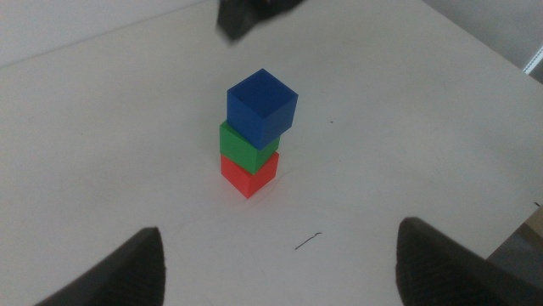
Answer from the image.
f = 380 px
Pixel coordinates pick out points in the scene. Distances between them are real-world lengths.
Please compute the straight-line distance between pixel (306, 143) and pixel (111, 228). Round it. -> 27 centimeters.
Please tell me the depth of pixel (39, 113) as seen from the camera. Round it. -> 55 centimeters.
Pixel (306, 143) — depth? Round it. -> 55 centimeters.
